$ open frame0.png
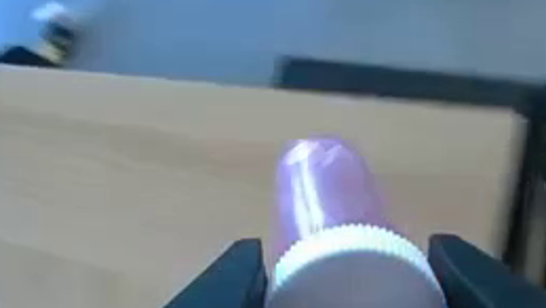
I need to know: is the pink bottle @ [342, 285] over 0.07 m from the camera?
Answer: Yes
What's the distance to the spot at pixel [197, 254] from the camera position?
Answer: 0.367 m from the camera.
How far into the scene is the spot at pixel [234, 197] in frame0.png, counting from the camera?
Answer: I'd say 0.369 m.
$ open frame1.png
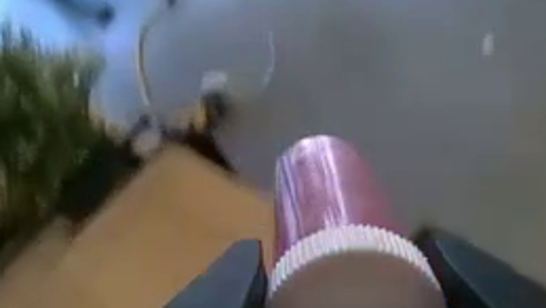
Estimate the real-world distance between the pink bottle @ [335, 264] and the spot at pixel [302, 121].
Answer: Estimated: 1.771 m.
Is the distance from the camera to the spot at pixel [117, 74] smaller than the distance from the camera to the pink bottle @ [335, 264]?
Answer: No
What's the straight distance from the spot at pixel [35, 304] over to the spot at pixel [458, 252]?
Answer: My estimate is 0.417 m.
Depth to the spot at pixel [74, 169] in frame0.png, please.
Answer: The spot at pixel [74, 169] in frame0.png sits about 0.425 m away.
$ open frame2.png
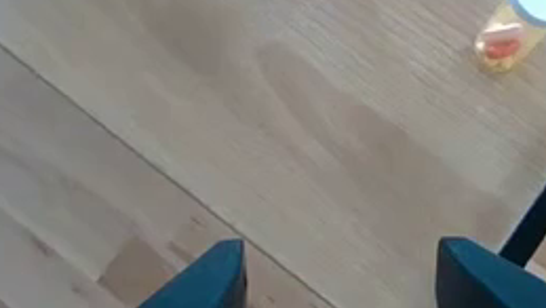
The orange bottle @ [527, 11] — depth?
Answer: Its depth is about 0.256 m.
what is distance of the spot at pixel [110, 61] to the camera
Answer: Depth: 0.313 m.
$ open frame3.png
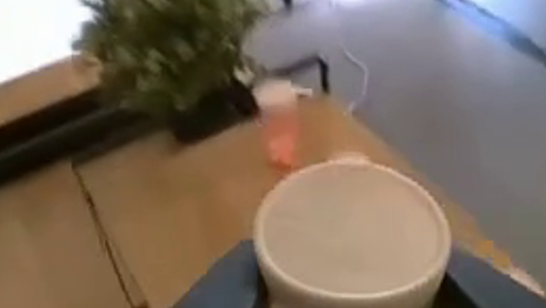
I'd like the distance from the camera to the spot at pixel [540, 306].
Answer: Estimated at 0.078 m.
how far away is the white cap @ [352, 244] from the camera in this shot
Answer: Roughly 0.088 m.
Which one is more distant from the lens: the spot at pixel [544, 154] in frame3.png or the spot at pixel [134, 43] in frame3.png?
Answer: The spot at pixel [544, 154] in frame3.png is the farther one.
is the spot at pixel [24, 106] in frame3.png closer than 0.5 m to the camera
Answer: No
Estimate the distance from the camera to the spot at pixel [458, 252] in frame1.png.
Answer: Depth: 0.097 m.
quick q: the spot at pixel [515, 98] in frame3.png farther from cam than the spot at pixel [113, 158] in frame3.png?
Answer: Yes
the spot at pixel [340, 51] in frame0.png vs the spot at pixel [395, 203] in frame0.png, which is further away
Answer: Probably the spot at pixel [340, 51] in frame0.png.
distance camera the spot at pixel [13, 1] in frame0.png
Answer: It's about 2.059 m away.
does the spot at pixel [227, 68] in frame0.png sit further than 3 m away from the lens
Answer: No
